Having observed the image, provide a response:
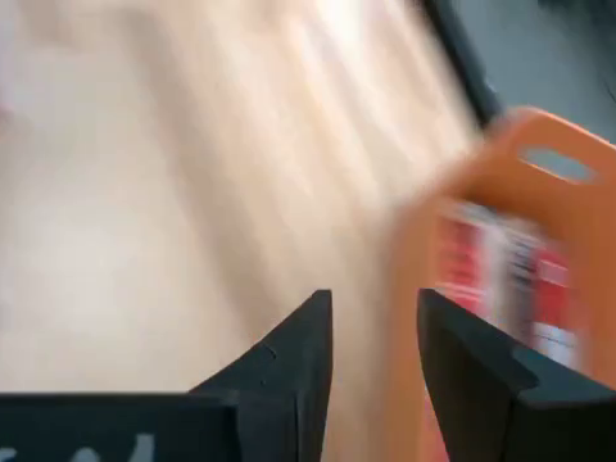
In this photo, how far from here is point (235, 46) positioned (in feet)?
0.970

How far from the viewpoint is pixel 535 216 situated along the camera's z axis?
28.7 centimetres

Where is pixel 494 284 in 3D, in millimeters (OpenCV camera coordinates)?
(117, 33, 251)

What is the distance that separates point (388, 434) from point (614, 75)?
2627 millimetres

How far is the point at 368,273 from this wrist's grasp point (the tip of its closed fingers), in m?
0.188

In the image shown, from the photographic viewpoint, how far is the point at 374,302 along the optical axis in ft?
0.952

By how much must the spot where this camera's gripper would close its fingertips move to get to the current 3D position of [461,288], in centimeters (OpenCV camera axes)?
(7.1, 1.4, 13.0)

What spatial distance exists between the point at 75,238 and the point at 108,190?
0.102ft

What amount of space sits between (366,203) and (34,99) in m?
0.211

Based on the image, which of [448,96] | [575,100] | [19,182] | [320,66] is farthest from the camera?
[575,100]

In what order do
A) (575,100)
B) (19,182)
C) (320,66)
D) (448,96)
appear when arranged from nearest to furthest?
1. (19,182)
2. (320,66)
3. (448,96)
4. (575,100)

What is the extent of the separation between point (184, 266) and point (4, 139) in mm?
111

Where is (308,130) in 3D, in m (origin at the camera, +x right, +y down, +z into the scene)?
(0.001, -0.073, 0.303)

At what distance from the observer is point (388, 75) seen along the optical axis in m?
0.347

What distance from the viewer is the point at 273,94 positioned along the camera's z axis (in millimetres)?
298

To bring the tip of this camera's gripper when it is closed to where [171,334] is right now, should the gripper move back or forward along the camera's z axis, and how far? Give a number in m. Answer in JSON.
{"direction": "forward", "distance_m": 0.128}

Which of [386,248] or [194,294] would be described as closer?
[194,294]

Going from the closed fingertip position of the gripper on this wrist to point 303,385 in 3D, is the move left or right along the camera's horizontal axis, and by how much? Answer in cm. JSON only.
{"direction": "left", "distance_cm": 2.0}

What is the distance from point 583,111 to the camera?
195.5cm

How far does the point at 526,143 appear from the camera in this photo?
232mm

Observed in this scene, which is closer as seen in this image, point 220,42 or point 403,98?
point 220,42

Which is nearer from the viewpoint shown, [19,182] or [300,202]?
[19,182]

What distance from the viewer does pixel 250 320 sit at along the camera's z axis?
254mm

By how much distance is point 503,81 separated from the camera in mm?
392

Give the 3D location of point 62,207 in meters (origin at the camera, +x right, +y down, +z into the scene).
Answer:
(-0.130, -0.013, 0.230)

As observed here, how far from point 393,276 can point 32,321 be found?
213 millimetres

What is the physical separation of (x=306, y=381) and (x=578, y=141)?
0.818ft
